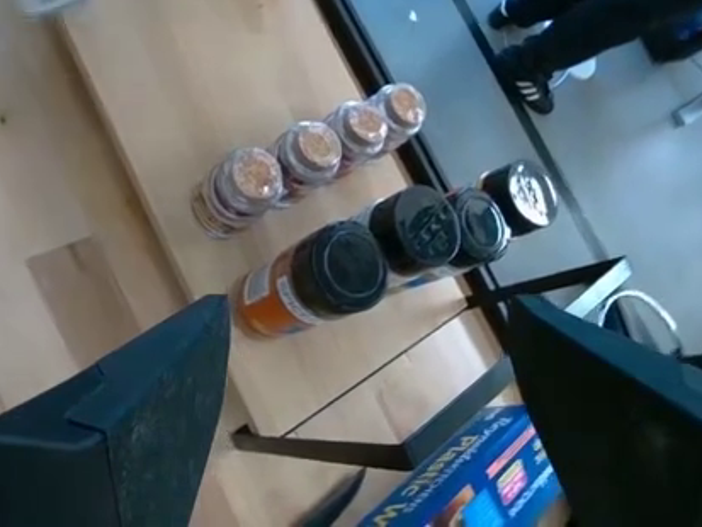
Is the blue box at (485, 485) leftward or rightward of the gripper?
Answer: Relative to the end effector, the blue box at (485, 485) falls on the right.
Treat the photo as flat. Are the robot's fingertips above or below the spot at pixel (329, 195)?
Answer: The robot's fingertips appear below the spot at pixel (329, 195) in the photo.
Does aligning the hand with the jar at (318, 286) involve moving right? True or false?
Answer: False
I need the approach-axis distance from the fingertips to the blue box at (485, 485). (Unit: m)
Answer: The forward offset of the blue box at (485, 485) from the gripper's fingertips along the tool axis is 0.187 m.
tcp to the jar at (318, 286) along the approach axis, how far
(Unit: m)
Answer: Depth-wise, along the approach, the jar at (318, 286) lies in front of the fingers by 0.126 m.
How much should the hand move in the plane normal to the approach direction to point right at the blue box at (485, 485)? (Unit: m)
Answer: In the gripper frame, pointing the fingers straight at the blue box at (485, 485) calls for a shift of 0.100 m right and 0.238 m down.
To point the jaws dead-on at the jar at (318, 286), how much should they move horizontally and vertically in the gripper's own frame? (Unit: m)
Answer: The alignment correction needed for the jar at (318, 286) in the gripper's own frame is 0.012 m left and 0.058 m down.
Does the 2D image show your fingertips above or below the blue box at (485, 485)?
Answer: The fingertips appear above the blue box at (485, 485) in the 2D image.
